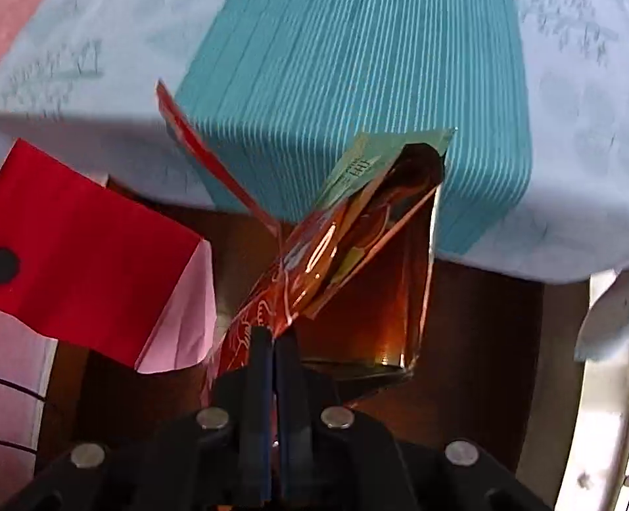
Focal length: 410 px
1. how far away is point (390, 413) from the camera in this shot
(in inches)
About 31.2 inches
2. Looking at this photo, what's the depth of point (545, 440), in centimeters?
About 56.5 centimeters
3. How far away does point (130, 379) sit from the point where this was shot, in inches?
About 33.0 inches
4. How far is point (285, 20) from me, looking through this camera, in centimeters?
About 24.6 centimeters
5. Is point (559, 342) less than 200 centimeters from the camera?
Yes
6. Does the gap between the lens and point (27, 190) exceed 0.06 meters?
Yes
